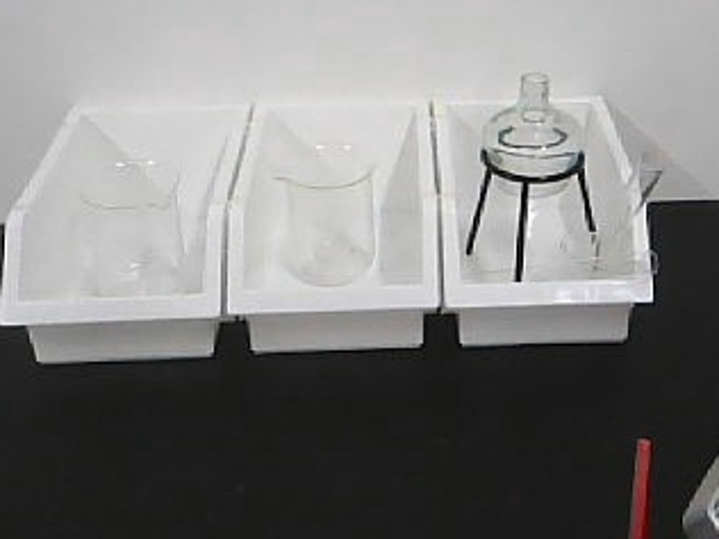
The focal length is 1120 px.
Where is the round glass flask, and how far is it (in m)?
(538, 153), 0.902 m
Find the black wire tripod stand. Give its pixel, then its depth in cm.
(529, 176), 86.8 cm
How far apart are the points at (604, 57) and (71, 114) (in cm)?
47.2
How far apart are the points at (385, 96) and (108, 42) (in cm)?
24.3
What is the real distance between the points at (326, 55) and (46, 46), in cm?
23.9
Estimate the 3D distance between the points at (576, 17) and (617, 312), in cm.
27.6
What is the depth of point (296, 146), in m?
0.998
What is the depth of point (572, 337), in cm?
85.4
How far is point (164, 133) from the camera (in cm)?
98.3
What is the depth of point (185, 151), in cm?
98.9
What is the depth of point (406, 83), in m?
0.998
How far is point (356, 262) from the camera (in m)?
0.953
